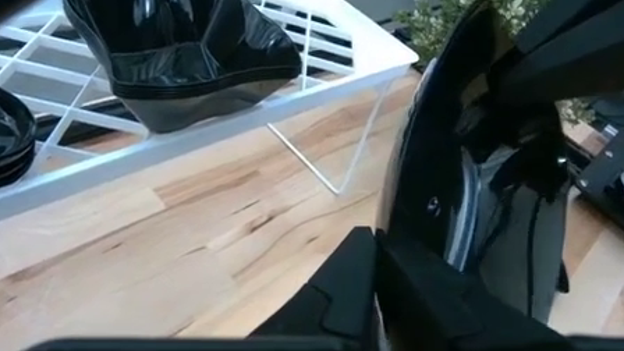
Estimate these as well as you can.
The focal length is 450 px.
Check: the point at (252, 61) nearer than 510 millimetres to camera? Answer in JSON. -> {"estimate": true}
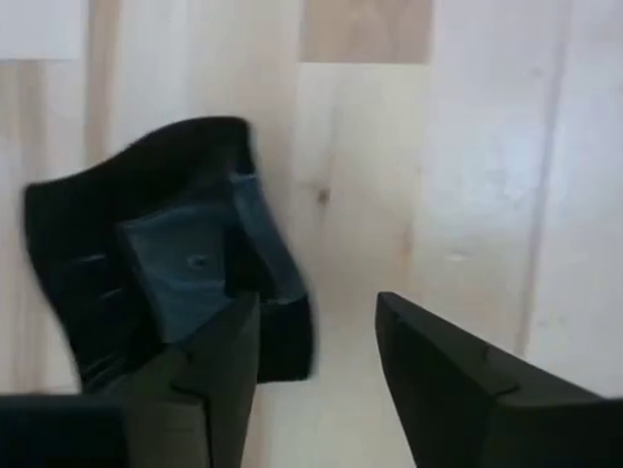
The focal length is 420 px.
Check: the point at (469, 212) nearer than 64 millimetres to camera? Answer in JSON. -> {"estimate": false}
